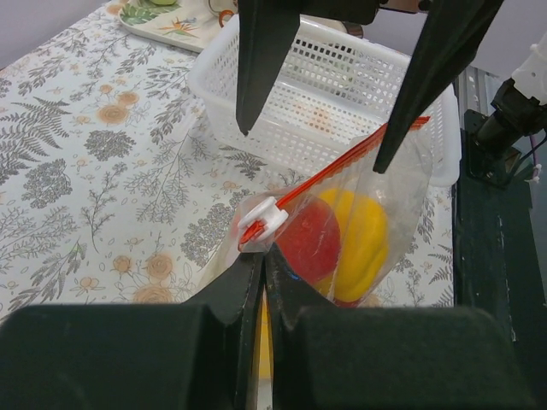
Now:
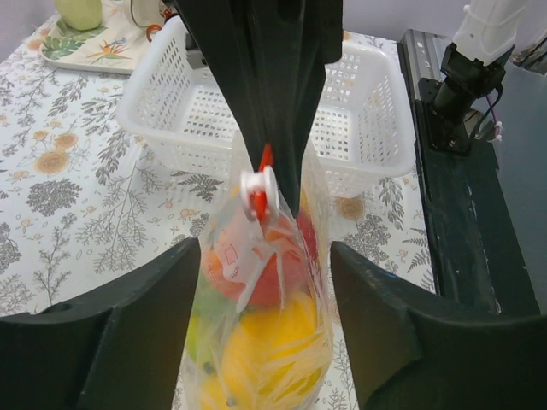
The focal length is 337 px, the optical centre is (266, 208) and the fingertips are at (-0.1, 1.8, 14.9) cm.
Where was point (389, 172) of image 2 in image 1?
[432, 180]
